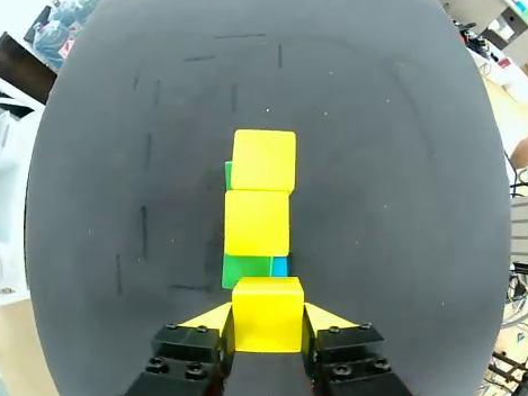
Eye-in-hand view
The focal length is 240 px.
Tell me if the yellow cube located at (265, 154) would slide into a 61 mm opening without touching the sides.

Yes.

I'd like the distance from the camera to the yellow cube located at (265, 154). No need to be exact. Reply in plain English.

That's 113 mm.

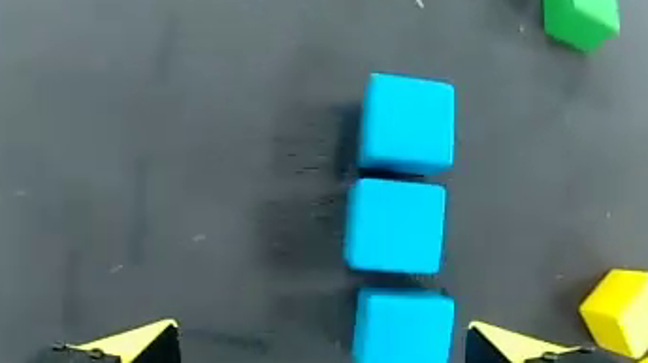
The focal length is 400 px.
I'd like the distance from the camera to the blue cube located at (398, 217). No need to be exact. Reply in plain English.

That's 129 mm.

